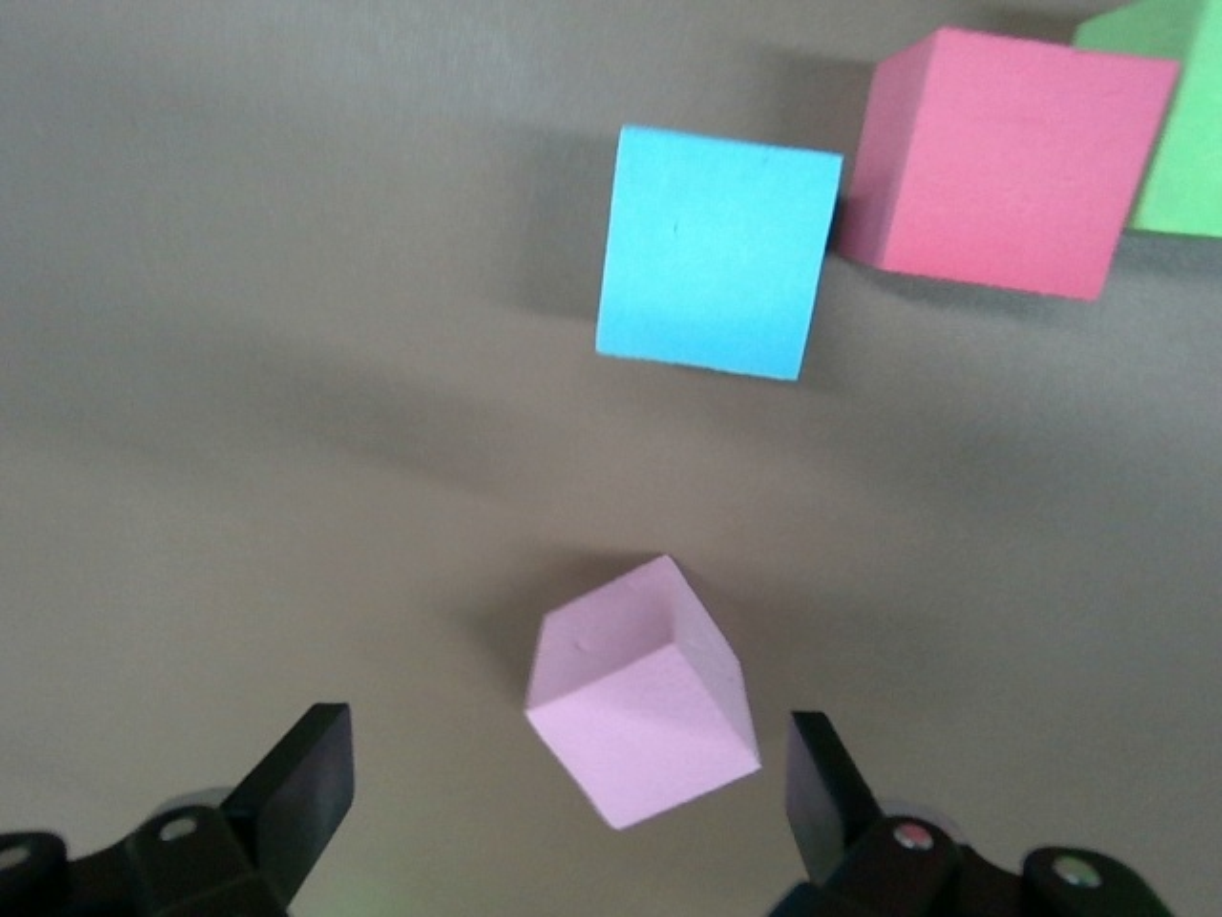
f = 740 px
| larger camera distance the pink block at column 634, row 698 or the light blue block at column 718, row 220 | The pink block. |
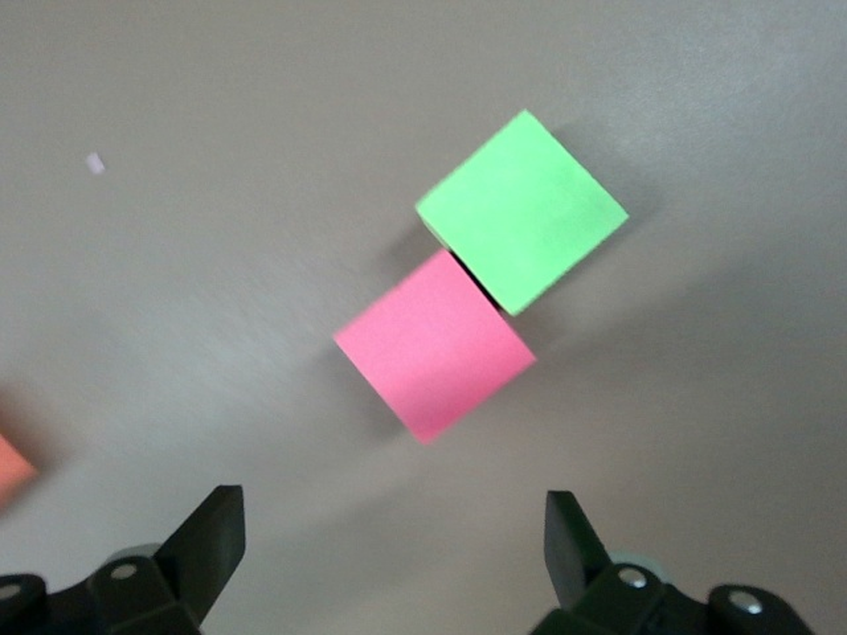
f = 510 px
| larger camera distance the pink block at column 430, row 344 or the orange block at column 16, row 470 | The orange block. |
